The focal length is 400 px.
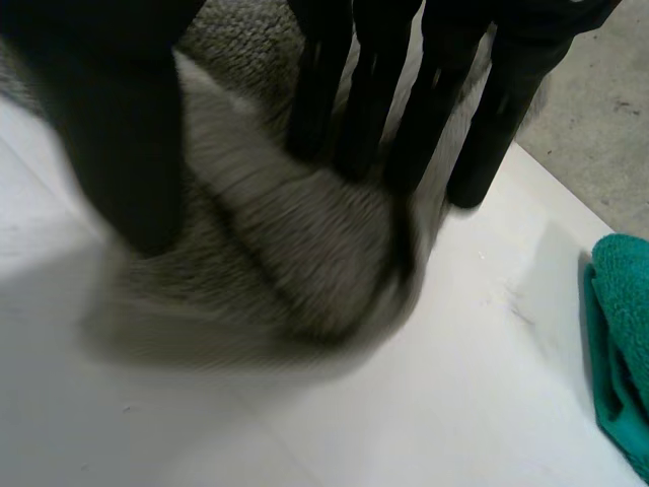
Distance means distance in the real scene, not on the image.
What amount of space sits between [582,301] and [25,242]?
0.313 m

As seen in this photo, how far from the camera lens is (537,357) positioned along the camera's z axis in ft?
0.653

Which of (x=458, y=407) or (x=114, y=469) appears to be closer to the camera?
(x=114, y=469)

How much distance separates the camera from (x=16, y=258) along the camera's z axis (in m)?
0.100

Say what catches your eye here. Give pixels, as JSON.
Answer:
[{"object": "bunched towel", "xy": [295, 265]}]

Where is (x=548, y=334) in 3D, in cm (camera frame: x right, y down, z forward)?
(12.5, 5.2, 21.9)

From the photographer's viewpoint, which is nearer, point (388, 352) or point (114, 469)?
point (114, 469)

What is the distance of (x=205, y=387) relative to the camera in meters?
0.105

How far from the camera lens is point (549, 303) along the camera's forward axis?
0.244 meters

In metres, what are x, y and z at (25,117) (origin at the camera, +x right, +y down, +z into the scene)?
(-0.094, -0.039, 0.125)

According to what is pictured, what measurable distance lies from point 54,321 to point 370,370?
3.78 inches

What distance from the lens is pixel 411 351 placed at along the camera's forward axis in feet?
0.509

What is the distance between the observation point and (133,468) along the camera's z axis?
86 millimetres

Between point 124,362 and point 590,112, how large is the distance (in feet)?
1.854

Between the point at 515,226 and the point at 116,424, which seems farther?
the point at 515,226

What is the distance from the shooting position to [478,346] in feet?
0.588

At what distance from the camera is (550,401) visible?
0.181 m

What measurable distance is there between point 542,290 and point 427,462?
16.8cm
